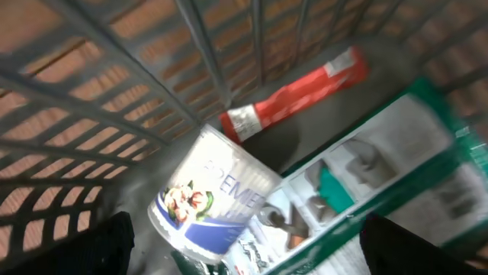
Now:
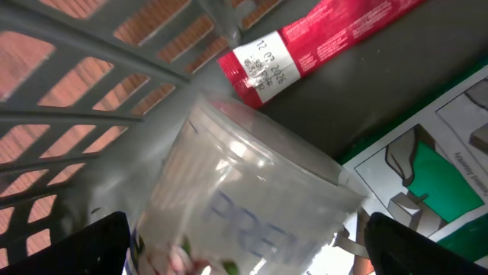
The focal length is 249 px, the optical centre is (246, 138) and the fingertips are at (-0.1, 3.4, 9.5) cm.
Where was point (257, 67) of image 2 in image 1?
[239, 122]
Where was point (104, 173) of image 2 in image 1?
[135, 177]
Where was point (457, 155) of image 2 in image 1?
[340, 176]
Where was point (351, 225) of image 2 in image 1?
[286, 214]
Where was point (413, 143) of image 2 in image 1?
[319, 168]
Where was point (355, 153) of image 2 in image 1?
[289, 173]
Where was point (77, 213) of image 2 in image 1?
[107, 205]
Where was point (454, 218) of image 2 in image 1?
[341, 211]
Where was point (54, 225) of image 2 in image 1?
[93, 210]
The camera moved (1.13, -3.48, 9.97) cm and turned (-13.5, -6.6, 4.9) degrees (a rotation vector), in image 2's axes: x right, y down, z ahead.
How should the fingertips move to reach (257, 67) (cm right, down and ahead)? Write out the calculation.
Match in image 1: (239, 122)
Lens distortion: small
With the camera's turn undone = (239, 122) rotated by (13.5, 6.6, -4.9) degrees = (264, 60)
Disparity in x = 264 - 257 = 7 px, too small to triangulate
Estimated depth ≈ 13.1 cm
Right of the camera = (x - centre x) * depth / focal length = (257 - 246) * 13.1 / 249 = 0.6 cm
Down from the camera = (y - centre y) * depth / focal length = (67 - 138) * 13.1 / 249 = -3.7 cm
From the fingertips = (right, down, depth) - fingertips = (0.6, -3.7, 13.1) - (-0.1, 3.4, 9.5) = (0.7, -7.1, 3.6) cm
Would closing now pinch that exact spot? no
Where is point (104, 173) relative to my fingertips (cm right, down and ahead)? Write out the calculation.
Match in image 1: (135, 177)
Lens distortion: small
With the camera's turn undone = (135, 177) rotated by (13.5, 6.6, -4.9) degrees = (170, 125)
Disparity in x = 170 - 104 = 66 px
Pixels from centre = 170 - 246 = -76 px
Depth = (focal length * move right - pixels from centre * move ahead) / disparity = (249 * 1.13 - (-76) * 9.97) / 66 = (281.37 - (-757.72)) / 66 = 1039.09 / 66 = 15.7 cm
Right of the camera = (x - centre x) * depth / focal length = (104 - 246) * 15.7 / 249 = -9.0 cm
Down from the camera = (y - centre y) * depth / focal length = (173 - 138) * 15.7 / 249 = 2.2 cm
From the fingertips = (right, down, depth) - fingertips = (-9.0, 2.2, 15.7) - (-0.1, 3.4, 9.5) = (-8.9, -1.2, 6.2) cm
Would closing now pinch that exact spot? no
